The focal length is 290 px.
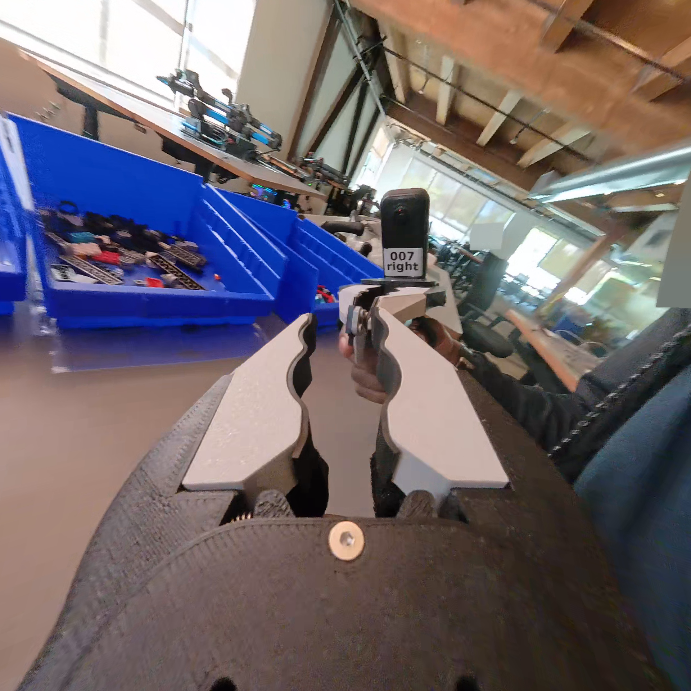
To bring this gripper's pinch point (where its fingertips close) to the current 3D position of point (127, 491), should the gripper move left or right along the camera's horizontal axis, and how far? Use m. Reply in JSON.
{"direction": "left", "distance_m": 0.047}

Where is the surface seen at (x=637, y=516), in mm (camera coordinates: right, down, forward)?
(215, 126, 213)

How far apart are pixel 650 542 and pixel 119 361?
0.431m

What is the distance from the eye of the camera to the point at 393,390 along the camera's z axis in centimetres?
10.2

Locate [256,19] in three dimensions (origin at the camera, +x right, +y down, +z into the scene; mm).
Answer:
(-983, -3596, 3199)

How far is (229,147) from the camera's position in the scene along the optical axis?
194.8 centimetres

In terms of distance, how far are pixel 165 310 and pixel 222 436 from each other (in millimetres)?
258

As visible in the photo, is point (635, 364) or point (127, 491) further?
point (635, 364)

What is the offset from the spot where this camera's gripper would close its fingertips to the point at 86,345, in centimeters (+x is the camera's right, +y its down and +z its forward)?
(-22.7, 1.6, 10.1)

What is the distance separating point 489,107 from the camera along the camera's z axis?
4.914 meters

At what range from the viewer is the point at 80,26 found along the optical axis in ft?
6.748

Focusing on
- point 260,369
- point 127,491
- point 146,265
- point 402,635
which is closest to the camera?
point 402,635

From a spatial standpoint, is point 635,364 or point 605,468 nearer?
point 605,468

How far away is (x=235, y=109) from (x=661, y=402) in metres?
2.391

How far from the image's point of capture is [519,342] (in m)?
1.668

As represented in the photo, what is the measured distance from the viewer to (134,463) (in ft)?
0.645

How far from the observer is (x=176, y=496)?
6.1 cm

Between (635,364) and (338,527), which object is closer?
(338,527)

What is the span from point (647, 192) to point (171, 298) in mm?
7073

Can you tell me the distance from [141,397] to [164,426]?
35 mm

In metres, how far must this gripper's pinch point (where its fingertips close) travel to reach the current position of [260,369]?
0.068

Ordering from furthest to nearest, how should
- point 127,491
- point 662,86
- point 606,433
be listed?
point 662,86 → point 606,433 → point 127,491

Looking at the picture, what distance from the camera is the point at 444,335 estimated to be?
0.276 metres

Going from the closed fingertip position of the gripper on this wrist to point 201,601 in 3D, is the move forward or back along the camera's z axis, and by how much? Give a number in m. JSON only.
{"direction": "back", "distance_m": 0.109}

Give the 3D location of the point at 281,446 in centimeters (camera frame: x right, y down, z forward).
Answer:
(-1.6, 2.5, 7.1)

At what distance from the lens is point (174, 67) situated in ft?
9.069

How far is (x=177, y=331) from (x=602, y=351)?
2.812m
